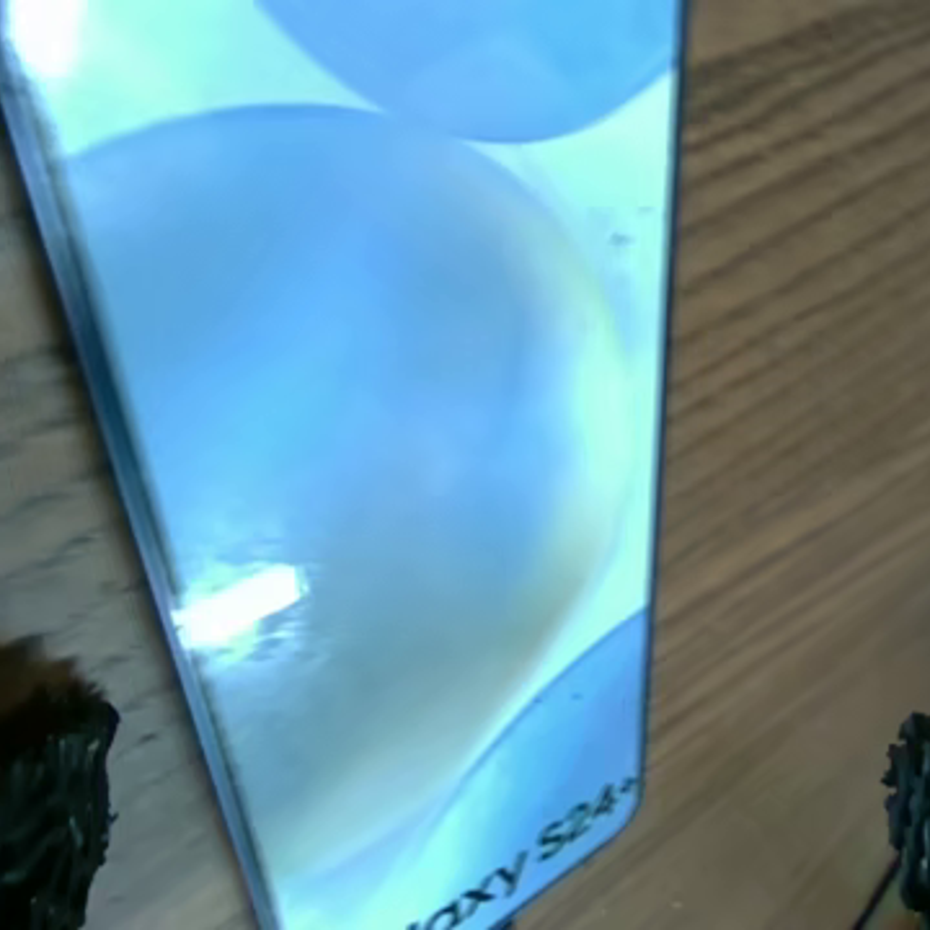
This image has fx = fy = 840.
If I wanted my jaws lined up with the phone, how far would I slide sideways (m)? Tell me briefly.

Something like 0.014 m to the left.

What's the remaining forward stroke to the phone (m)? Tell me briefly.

Looks like 0.016 m.

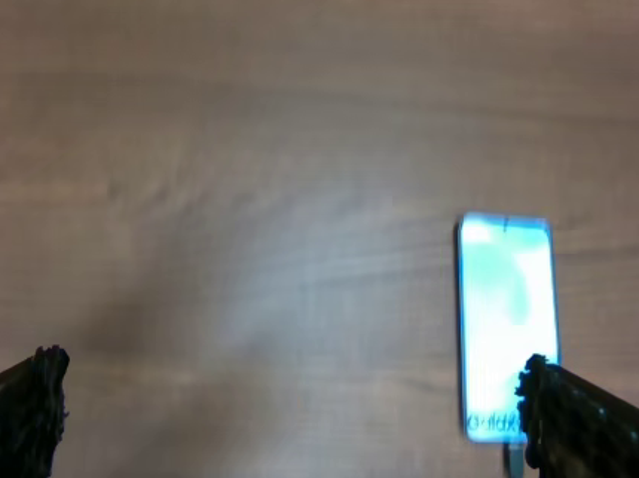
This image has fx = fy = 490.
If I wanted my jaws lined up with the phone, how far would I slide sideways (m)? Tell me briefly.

Something like 0.154 m to the right.

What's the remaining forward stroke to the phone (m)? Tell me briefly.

Looks like 0.211 m.

